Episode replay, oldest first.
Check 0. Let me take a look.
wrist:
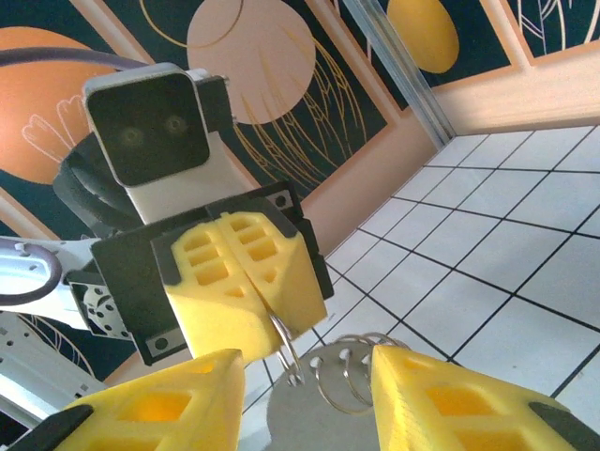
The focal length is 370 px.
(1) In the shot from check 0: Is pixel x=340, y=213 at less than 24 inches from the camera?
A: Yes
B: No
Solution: B
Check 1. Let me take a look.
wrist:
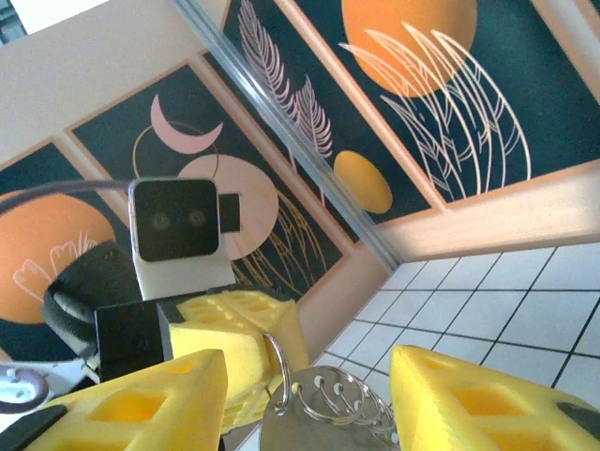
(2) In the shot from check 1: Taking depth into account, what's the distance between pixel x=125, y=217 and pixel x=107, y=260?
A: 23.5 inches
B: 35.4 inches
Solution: A
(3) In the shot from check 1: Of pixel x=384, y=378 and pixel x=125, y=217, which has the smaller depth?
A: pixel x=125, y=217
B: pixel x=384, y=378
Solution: B
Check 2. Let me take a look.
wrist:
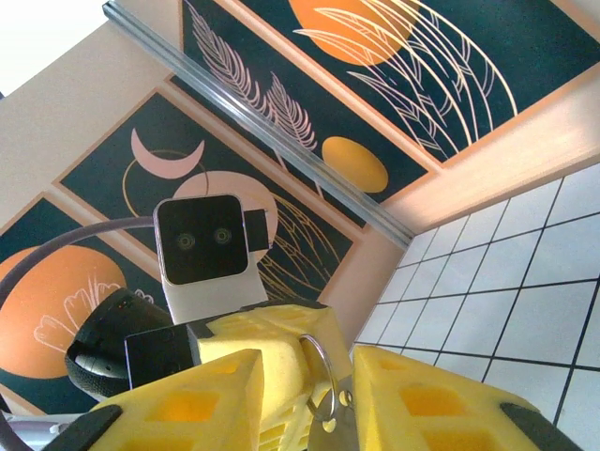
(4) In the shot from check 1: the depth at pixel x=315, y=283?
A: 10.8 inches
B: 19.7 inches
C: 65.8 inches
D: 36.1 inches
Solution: D
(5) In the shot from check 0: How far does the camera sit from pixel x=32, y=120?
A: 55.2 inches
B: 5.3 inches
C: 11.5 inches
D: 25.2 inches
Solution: D
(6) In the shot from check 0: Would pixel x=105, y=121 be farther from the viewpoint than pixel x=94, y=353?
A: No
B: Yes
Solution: A
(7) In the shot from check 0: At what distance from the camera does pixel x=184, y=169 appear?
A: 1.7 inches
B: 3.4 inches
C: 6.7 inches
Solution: C
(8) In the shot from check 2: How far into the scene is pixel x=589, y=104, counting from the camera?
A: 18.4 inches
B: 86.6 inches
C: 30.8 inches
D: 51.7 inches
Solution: A
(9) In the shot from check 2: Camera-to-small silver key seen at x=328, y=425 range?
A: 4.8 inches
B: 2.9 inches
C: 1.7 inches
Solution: A
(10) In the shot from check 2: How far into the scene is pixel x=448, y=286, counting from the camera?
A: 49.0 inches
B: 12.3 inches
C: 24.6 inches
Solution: C
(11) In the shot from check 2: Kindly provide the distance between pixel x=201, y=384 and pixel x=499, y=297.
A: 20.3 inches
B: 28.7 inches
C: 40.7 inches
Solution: A
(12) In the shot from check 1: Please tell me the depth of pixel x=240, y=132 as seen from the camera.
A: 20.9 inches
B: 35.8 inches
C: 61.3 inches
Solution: B
